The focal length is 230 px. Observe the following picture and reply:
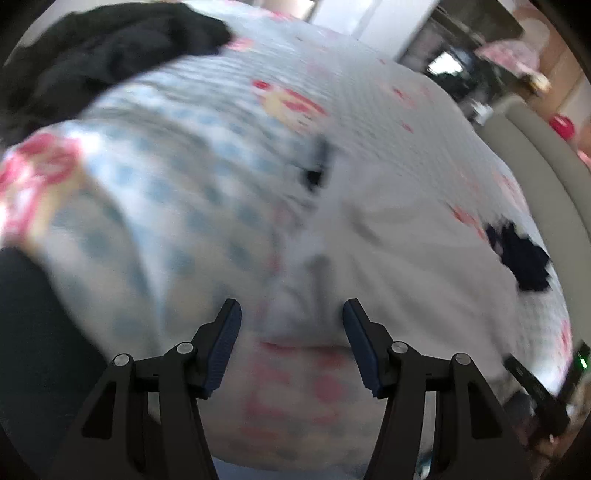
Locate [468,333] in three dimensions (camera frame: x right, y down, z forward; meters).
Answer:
(0.180, 0.089, 0.167)

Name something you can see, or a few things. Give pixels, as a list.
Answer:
- padded headboard (536,155)

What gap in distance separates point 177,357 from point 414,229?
206mm

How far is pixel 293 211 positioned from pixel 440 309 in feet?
0.508

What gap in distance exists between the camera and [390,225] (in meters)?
0.184

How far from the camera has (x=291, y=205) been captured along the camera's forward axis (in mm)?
180

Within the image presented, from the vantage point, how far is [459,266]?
192 mm

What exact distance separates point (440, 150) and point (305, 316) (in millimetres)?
574

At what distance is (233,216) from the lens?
147 mm

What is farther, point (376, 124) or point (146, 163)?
point (376, 124)

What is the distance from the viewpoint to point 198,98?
0.216m

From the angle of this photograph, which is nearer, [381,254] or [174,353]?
[174,353]

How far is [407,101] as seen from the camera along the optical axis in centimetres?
59.3

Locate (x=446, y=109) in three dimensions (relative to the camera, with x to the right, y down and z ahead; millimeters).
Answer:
(705, -618, 722)

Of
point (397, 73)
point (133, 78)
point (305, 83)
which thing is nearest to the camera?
point (133, 78)

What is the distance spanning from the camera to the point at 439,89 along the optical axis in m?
0.781

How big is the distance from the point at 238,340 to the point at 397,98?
2.561ft

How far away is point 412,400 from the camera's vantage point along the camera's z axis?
1.92 inches
